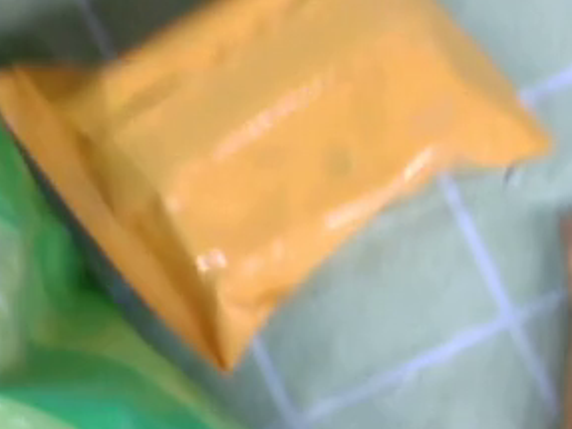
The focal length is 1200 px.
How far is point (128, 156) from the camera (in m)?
0.211
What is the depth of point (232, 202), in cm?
21.1
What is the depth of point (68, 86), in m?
0.219
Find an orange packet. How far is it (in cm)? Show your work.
Pixel: (218, 156)
Endpoints: (92, 234), (434, 0)
Apparent size = sqrt((434 - 92)**2 + (234 - 0)**2) = 414 px
True size ~ 7.4 cm
Depth = focal length * true size / apparent size = 1200 * 7.4 / 414 = 21.4 cm
